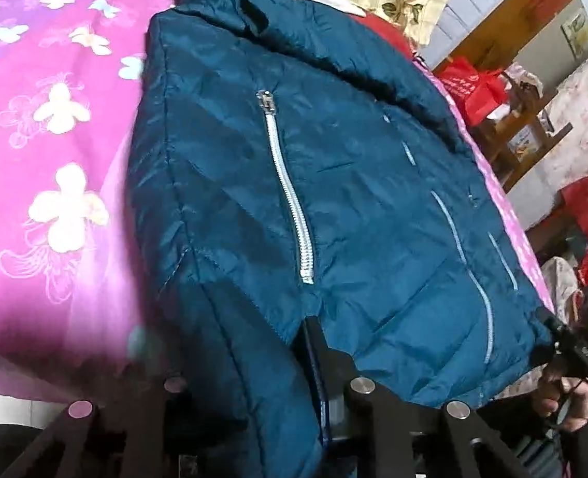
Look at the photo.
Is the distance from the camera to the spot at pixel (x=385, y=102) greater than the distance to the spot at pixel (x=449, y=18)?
no
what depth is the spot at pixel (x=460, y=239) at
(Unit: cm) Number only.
27.1
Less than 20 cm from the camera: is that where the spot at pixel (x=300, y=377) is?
yes
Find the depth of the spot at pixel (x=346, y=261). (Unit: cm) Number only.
16.8
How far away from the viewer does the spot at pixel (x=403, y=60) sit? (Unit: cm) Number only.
42.0
